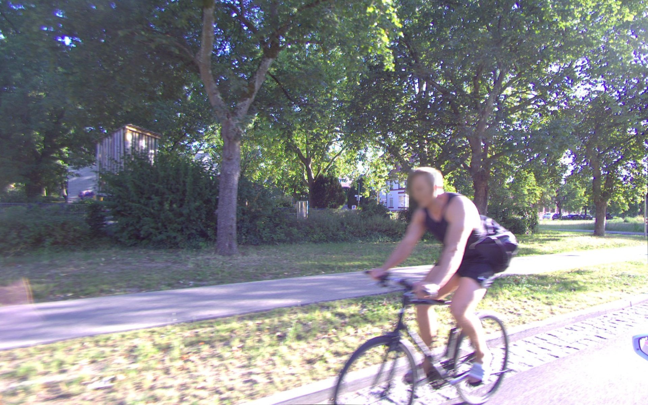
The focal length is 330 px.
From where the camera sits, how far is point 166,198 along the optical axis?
8393 millimetres

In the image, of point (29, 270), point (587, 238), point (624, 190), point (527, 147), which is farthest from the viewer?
point (624, 190)

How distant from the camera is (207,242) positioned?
8.96 metres

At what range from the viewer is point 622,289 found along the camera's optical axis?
20.5 feet

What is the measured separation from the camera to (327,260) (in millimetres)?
7731

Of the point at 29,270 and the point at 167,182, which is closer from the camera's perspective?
the point at 29,270

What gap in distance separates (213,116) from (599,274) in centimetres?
936

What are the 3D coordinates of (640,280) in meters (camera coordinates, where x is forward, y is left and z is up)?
(7.04, -6.66, -1.54)

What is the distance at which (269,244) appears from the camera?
30.5 feet

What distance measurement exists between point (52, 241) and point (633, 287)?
12430 mm

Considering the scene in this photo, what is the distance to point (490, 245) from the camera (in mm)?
2548

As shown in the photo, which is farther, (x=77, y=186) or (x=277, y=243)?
(x=77, y=186)

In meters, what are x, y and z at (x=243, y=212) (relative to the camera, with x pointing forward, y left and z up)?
(9.41, 2.36, -0.21)

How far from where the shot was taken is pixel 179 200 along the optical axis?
8.73 metres

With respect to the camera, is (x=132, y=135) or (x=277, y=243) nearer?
(x=277, y=243)

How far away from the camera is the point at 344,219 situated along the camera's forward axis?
39.1 ft

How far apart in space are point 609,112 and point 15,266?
70.3ft

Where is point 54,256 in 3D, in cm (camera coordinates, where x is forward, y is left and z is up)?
(694, 568, -104)

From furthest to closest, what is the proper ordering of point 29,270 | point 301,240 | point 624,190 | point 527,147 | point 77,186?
point 77,186, point 624,190, point 527,147, point 301,240, point 29,270

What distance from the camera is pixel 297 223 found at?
1131 cm

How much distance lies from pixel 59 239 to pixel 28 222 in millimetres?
702

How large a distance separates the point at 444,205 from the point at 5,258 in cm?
822

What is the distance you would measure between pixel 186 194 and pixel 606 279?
993 cm
